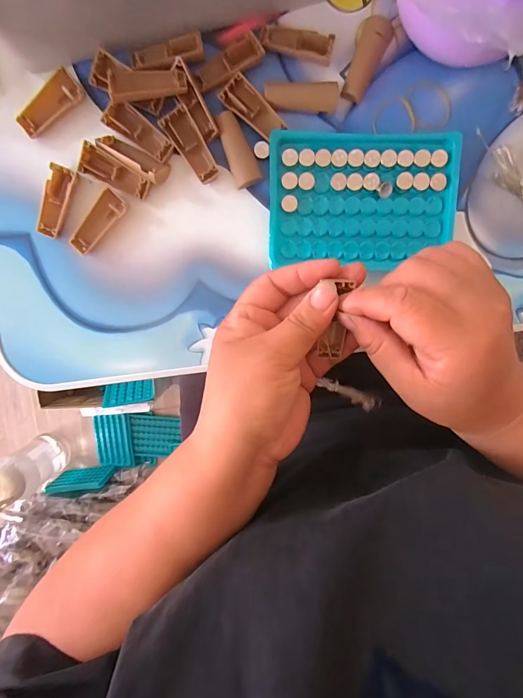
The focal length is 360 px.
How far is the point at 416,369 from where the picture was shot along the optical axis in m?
0.201

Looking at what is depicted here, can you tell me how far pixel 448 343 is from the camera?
0.580 feet

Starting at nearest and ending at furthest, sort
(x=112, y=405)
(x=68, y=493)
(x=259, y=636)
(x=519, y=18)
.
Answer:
1. (x=259, y=636)
2. (x=519, y=18)
3. (x=112, y=405)
4. (x=68, y=493)

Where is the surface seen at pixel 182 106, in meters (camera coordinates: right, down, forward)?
(-0.054, -0.166, 0.249)

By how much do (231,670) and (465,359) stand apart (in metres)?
0.170

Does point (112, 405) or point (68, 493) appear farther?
point (68, 493)

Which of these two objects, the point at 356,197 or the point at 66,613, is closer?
the point at 66,613

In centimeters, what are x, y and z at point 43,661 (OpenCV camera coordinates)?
(-12.1, 17.3, 20.1)

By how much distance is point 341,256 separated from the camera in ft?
0.875

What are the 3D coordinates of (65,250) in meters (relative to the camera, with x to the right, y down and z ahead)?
(-0.147, -0.074, 0.273)

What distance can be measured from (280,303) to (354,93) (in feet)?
0.522

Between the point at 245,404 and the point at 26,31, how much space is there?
0.273 m

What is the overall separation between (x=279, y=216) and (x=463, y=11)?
0.144 metres

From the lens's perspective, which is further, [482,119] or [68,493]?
[68,493]

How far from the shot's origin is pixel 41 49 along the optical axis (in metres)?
0.241

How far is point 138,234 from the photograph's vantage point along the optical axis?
0.269 m

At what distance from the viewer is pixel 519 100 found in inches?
9.65

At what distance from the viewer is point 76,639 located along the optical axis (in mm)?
204

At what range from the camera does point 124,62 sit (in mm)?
248

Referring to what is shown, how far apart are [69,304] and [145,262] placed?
0.066 meters

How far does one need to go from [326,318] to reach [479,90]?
0.204 metres

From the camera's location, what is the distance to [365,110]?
0.258 m

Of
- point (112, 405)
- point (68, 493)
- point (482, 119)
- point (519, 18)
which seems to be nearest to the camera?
point (519, 18)
